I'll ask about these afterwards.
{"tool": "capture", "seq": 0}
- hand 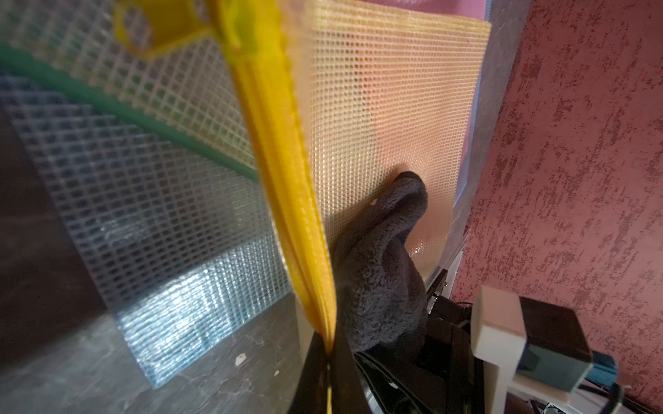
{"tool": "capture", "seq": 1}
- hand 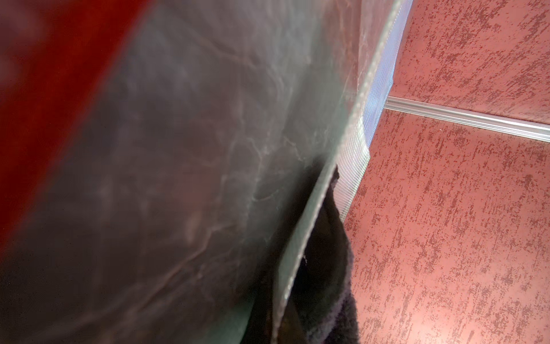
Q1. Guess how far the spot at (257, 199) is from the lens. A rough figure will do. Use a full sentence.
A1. The spot at (257, 199) appears at a camera distance of 0.06 m.

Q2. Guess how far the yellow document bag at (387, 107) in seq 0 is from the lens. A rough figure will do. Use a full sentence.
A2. Along the camera's viewing axis, the yellow document bag at (387, 107) in seq 0 is 0.13 m out.

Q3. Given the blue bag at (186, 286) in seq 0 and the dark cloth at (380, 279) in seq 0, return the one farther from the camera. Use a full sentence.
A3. Of the blue bag at (186, 286) in seq 0 and the dark cloth at (380, 279) in seq 0, the more remote from the camera is the dark cloth.

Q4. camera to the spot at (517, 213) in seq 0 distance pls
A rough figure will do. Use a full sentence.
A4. The spot at (517, 213) in seq 0 has a depth from the camera of 0.60 m.

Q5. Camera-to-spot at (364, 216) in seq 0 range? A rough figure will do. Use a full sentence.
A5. The estimated depth of the spot at (364, 216) in seq 0 from the camera is 0.14 m.

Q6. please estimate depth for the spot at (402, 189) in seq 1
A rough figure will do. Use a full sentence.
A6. The camera's distance to the spot at (402, 189) in seq 1 comes out to 0.69 m.

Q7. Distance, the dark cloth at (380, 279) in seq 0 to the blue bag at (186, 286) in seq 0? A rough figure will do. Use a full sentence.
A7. Taking depth into account, the dark cloth at (380, 279) in seq 0 and the blue bag at (186, 286) in seq 0 are 0.10 m apart.

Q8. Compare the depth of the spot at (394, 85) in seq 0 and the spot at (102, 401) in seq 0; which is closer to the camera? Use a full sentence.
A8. Of the spot at (394, 85) in seq 0 and the spot at (102, 401) in seq 0, the lower depth value goes to the spot at (102, 401) in seq 0.

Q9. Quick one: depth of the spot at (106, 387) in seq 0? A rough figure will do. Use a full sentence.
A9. The spot at (106, 387) in seq 0 is at a depth of 0.08 m.

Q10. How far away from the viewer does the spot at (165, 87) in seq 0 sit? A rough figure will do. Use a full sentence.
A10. The camera sees the spot at (165, 87) in seq 0 at a depth of 0.07 m.

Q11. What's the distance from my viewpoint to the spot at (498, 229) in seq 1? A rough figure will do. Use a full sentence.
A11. The camera sees the spot at (498, 229) in seq 1 at a depth of 0.58 m.

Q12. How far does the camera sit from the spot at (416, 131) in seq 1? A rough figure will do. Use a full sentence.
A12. From the lens, the spot at (416, 131) in seq 1 is about 0.71 m away.

